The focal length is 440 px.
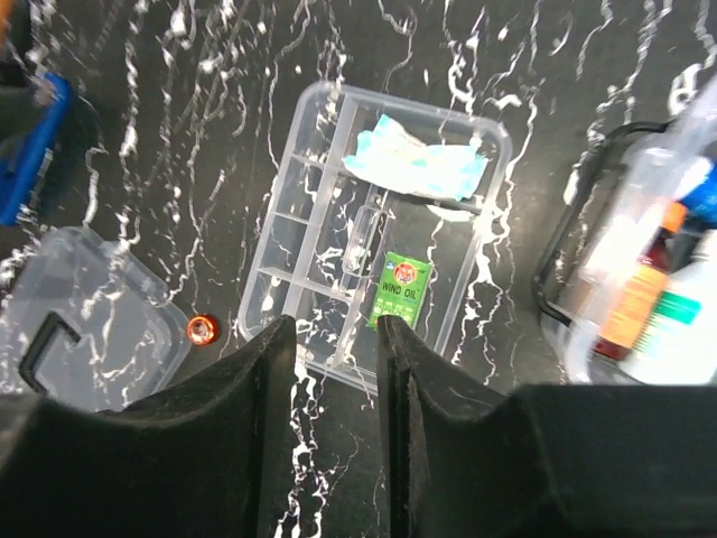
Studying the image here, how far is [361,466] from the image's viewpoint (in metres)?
0.35

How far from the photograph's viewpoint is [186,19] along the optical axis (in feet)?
1.22

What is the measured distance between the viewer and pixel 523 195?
1.014 feet

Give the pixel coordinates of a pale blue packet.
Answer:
[420, 167]

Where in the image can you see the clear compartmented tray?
(308, 219)

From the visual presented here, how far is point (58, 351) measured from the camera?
419 mm

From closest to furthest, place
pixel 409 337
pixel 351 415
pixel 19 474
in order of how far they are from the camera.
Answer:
pixel 19 474, pixel 409 337, pixel 351 415

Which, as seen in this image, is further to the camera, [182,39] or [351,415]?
[182,39]

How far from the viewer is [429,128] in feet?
1.06

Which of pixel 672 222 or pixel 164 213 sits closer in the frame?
pixel 672 222

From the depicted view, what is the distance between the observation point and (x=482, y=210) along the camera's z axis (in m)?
0.32

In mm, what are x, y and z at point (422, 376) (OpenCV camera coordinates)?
(13, 21, 89)

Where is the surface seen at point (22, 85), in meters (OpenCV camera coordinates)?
(-0.293, -0.163, 0.380)

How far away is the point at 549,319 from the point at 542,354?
27 millimetres

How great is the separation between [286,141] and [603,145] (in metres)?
0.23

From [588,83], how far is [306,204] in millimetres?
218

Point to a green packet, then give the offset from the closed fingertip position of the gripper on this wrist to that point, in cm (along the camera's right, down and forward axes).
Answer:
(400,289), offset (3.7, -0.5, 16.0)

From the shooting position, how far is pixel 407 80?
0.33 meters

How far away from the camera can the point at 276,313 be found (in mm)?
361

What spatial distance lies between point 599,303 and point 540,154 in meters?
0.15
